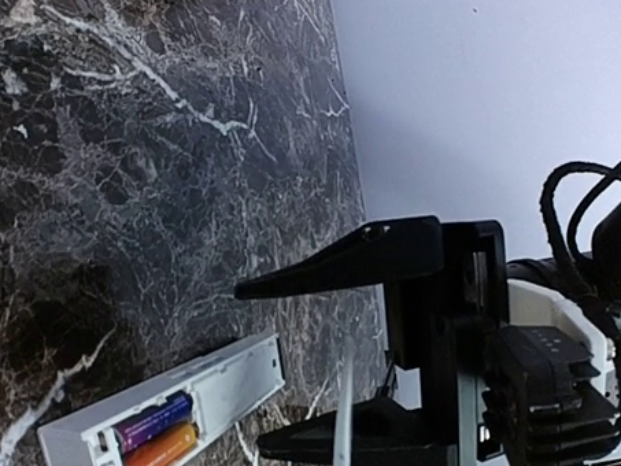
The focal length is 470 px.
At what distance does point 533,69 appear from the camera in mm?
678

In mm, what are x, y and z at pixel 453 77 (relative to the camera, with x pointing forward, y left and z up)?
(711, -228, 254)

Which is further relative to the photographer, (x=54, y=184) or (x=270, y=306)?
(x=270, y=306)

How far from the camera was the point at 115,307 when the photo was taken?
0.17 m

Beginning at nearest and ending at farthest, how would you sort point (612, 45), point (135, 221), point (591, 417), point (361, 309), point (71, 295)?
1. point (591, 417)
2. point (71, 295)
3. point (135, 221)
4. point (361, 309)
5. point (612, 45)

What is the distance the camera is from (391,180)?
2.453ft

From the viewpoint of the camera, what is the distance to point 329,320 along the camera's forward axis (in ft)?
1.44

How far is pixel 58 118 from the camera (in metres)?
0.15

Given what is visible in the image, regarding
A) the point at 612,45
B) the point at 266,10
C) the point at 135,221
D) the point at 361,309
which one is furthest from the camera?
the point at 612,45

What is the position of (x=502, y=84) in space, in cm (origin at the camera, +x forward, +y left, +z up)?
(69.4, -30.8, 24.4)

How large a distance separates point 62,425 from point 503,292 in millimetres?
164

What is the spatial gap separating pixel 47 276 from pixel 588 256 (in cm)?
22.7

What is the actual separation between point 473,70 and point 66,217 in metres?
0.70

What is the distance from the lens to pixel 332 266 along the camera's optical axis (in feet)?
0.55

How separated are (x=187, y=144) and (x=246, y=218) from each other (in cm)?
7.3

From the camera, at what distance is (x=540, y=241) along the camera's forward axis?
70.3cm

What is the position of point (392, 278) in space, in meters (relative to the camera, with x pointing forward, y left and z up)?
(0.169, -0.030, -0.017)

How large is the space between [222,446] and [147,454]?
0.10m

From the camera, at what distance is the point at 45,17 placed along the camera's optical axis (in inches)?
5.50

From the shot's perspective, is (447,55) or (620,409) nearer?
(620,409)

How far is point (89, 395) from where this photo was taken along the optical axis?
5.62 inches

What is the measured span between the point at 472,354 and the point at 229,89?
0.21 meters

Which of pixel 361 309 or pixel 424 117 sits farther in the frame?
pixel 424 117
